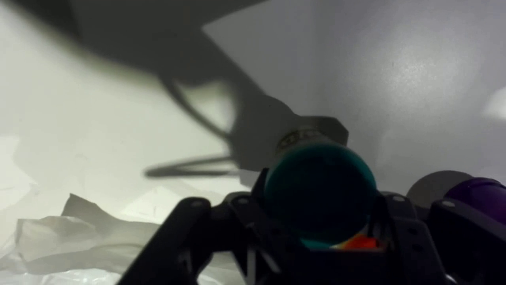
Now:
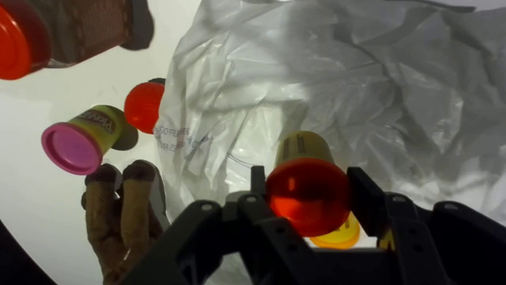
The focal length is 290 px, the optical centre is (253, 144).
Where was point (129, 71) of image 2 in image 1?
out of view
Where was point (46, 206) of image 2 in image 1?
out of view
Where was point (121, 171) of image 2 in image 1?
out of view
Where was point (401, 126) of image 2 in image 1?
out of view
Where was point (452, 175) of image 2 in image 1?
out of view
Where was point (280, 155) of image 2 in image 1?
moved
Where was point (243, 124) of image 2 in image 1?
out of view
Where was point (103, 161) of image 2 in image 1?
out of view
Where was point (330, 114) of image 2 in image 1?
out of view
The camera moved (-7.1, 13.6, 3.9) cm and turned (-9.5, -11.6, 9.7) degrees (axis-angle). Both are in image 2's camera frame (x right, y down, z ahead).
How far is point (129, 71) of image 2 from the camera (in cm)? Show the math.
Match in image 1: out of view, so can't triangulate
Estimated depth: about 26.2 cm
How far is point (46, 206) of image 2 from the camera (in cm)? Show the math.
Match in image 1: out of view, so can't triangulate
Estimated depth: about 38.7 cm
